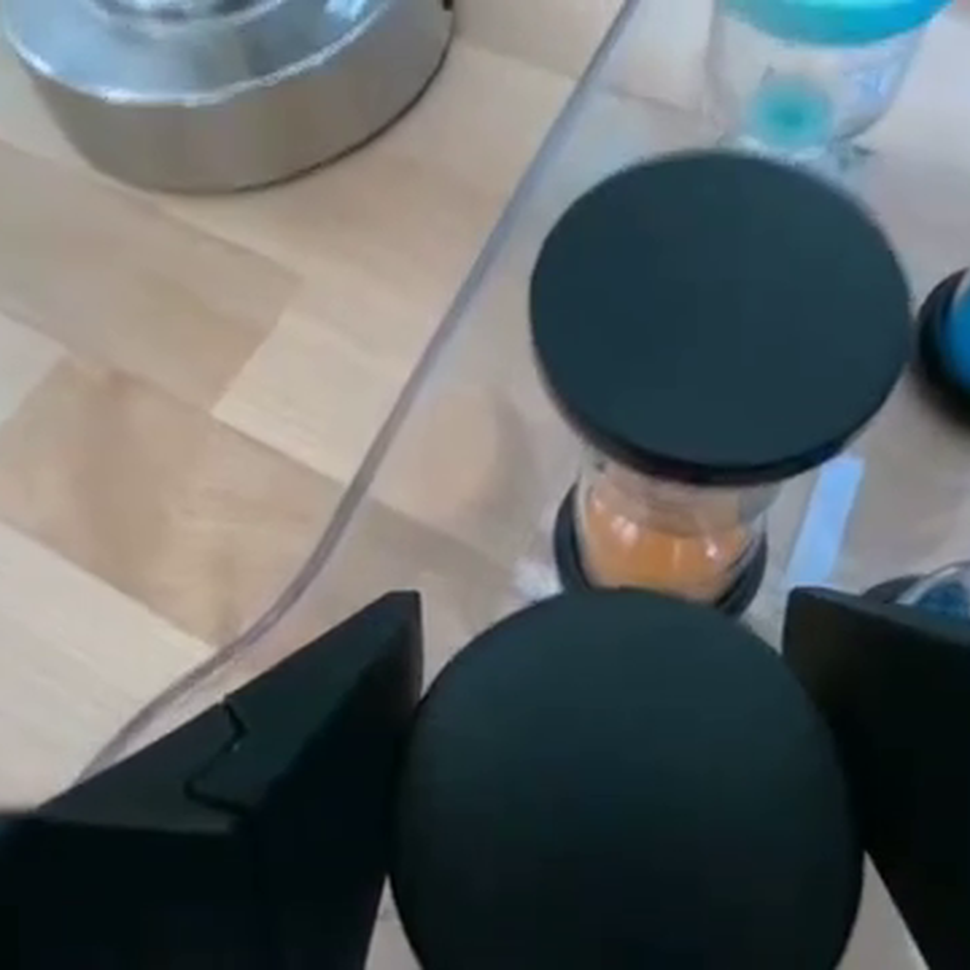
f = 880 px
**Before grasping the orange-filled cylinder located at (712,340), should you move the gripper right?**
yes

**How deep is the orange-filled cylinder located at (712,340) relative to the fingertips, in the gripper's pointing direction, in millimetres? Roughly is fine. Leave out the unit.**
7

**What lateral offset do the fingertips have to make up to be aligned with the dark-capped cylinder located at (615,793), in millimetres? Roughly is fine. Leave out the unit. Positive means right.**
-3

